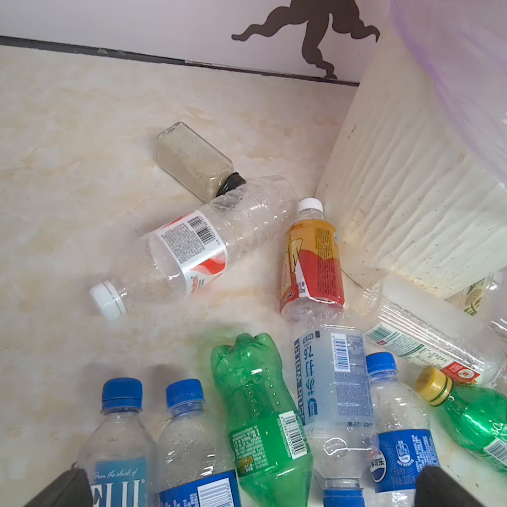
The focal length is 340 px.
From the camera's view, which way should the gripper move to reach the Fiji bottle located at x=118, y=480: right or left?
Left
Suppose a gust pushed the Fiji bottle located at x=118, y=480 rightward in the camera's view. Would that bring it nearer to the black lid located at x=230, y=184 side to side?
Yes
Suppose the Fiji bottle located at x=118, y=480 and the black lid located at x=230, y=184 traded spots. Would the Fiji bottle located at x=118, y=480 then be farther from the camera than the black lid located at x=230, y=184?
Yes
